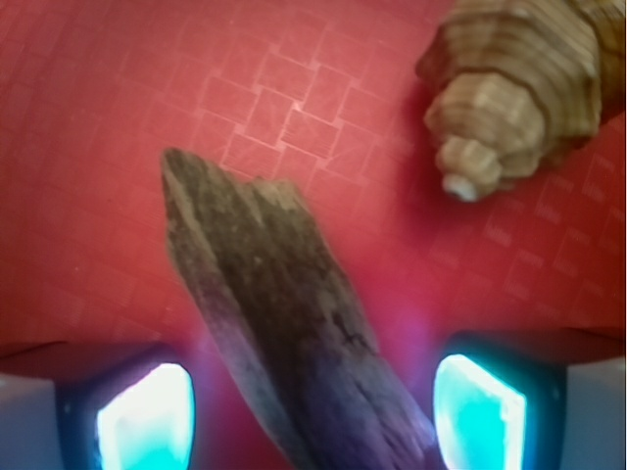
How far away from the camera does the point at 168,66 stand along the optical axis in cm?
9.6

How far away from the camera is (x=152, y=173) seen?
0.096 meters

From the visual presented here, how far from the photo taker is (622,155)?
0.309ft

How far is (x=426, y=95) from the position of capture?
0.096 metres

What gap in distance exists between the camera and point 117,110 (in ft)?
0.315

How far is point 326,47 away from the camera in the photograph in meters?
0.096

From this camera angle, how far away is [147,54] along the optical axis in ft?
0.314

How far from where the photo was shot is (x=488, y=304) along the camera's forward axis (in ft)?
0.312
